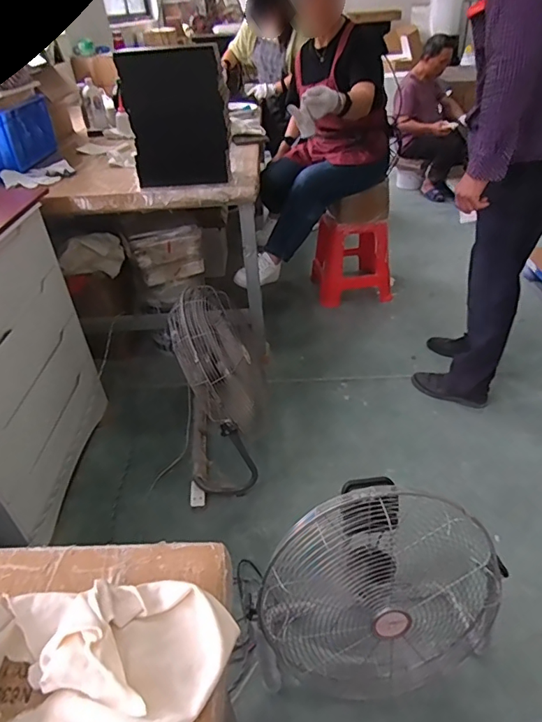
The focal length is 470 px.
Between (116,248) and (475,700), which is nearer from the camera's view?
(475,700)

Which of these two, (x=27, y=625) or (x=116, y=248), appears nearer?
(x=27, y=625)

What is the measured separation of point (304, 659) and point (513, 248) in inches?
49.34

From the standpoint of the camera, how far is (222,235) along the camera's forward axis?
2418 millimetres

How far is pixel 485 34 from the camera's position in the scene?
1119 mm

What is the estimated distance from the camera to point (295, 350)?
6.542ft

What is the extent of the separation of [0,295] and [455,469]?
4.543 feet

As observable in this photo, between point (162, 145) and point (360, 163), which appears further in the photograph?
point (360, 163)

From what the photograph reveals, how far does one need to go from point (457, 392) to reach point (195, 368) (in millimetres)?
984

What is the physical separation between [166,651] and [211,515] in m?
1.01

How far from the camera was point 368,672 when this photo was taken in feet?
3.31

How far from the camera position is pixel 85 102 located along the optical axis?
1992 mm

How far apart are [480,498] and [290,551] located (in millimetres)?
708

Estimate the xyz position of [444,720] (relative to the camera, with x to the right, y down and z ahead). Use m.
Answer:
(0.354, 0.734, 0.960)

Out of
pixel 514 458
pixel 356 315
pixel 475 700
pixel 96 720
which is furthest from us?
pixel 356 315

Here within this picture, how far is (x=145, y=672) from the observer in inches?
16.71

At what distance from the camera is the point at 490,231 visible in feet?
4.56

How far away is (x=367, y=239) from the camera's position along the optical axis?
2.37 metres

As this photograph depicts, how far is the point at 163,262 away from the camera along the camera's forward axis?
172.5 centimetres

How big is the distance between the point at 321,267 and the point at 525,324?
3.126 ft

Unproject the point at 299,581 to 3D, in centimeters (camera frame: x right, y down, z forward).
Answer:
(6.2, 47.4, 101.0)

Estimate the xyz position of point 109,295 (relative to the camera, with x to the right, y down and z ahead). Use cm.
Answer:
(-61.1, -24.7, 177.9)

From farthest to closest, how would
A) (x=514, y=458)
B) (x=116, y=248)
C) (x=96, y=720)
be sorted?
(x=116, y=248), (x=514, y=458), (x=96, y=720)
